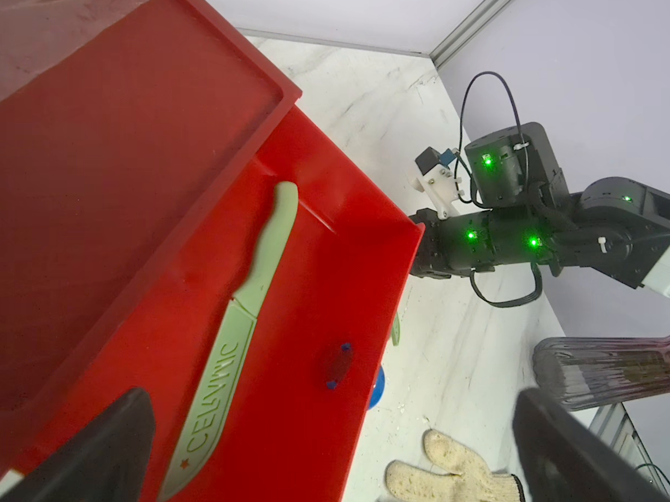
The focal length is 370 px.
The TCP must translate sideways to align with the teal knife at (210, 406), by 65 millimeters left.
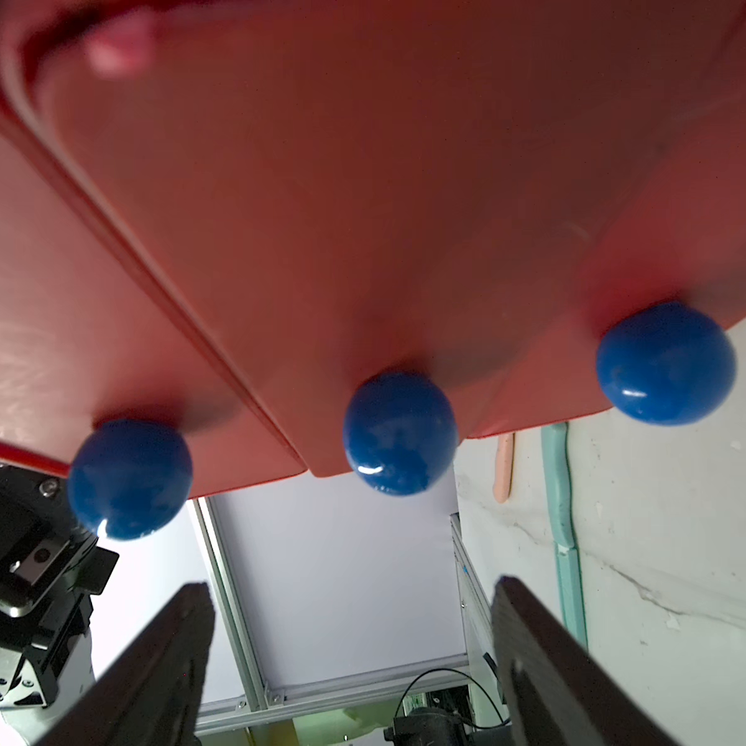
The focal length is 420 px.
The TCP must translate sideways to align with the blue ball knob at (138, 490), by 51 millimeters left.
